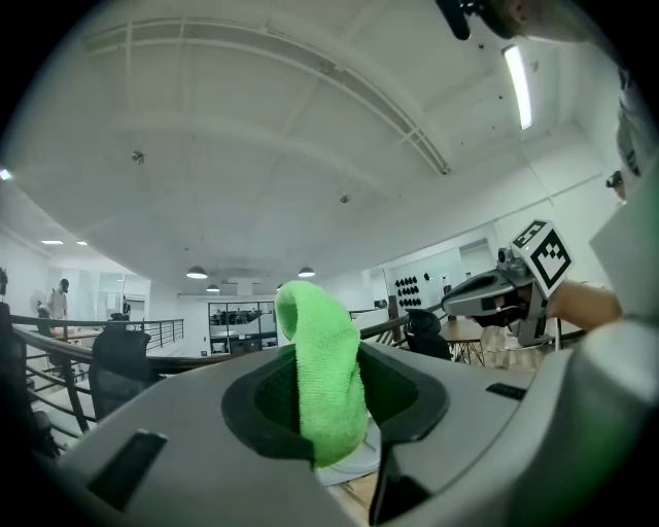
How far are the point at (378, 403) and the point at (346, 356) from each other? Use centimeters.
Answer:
3.9 cm.
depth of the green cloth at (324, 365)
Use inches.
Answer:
3.4 in.
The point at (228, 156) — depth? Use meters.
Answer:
1.950 m.
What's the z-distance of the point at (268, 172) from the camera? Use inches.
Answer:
97.0 in.
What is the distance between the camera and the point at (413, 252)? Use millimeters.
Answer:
3277 mm.
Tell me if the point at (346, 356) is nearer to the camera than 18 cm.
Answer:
Yes.
